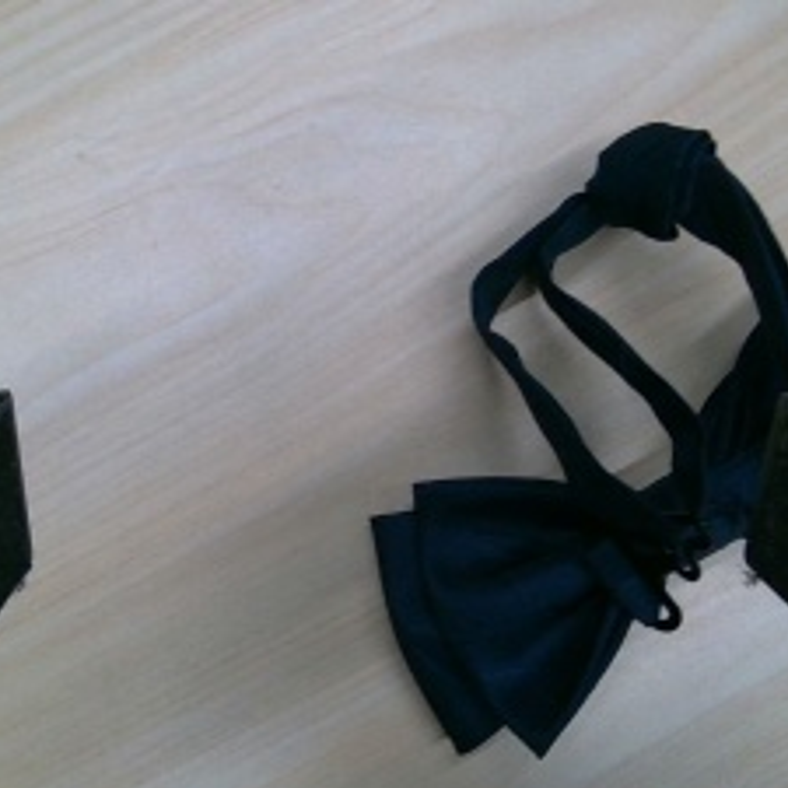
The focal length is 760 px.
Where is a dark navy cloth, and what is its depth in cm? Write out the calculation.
Pixel: (527, 562)
Edge pixels: (472, 285), (696, 568)
Size in the image = √((696 - 472)² + (568 - 285)²) = 361 px
True size ≈ 6.9 cm
Distance from the camera = focal length · true size / size in the image = 760 · 6.9 / 361 = 14.5 cm
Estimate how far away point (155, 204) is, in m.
0.168
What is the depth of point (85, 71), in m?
0.171
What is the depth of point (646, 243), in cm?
16.3
